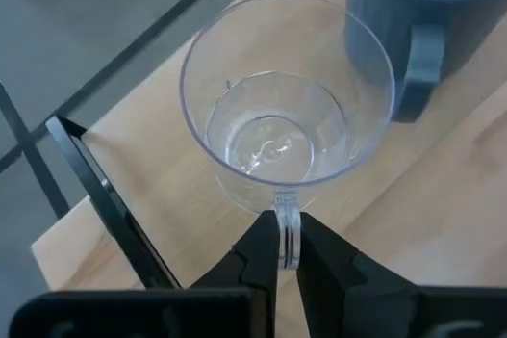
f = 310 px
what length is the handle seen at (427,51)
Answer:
The span of the handle seen at (427,51) along its longest direction is 0.046 m.
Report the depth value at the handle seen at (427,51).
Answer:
The handle seen at (427,51) lies at roughly 0.138 m from the camera.
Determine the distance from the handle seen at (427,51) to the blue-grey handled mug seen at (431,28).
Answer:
The direct distance between the handle seen at (427,51) and the blue-grey handled mug seen at (431,28) works out to 0.012 m.
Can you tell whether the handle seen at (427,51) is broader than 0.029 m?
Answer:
no
